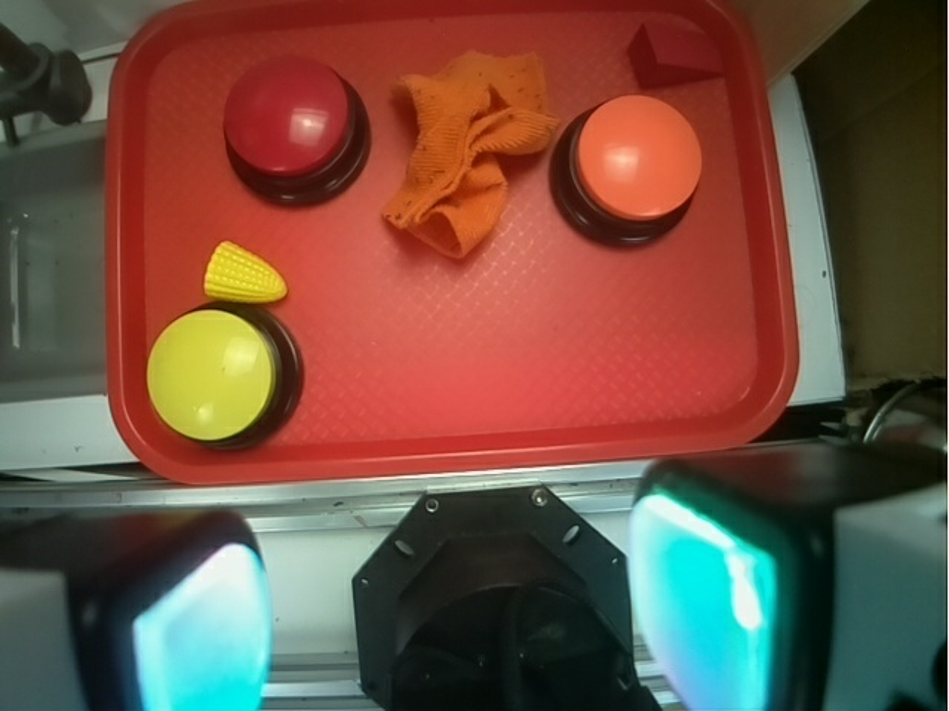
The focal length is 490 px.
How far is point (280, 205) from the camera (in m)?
0.295
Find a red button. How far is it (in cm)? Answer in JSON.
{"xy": [291, 116], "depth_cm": 26.2}
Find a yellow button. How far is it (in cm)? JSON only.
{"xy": [212, 375], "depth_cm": 24.8}
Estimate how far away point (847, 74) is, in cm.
27.7
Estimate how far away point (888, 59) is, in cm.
24.6
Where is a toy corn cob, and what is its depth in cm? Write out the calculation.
Position in the image: (242, 276)
Endpoints: (206, 269), (283, 277)
Size in pixels = sqrt((283 - 206)**2 + (277 - 269)**2) = 77 px
Physical size ~ 4.1 cm
Depth = focal length * physical size / size in pixels = 490 * 4.1 / 77 = 26.1 cm
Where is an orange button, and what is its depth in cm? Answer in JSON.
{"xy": [636, 154], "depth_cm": 26.0}
